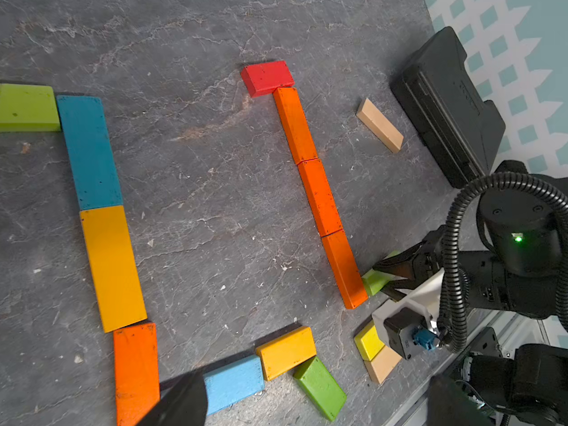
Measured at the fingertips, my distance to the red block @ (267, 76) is 345 mm.
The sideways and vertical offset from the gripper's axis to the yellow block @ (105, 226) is 166 mm left and 23 mm down.
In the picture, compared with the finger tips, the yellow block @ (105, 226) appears higher.
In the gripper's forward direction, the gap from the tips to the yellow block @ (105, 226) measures 150 mm.
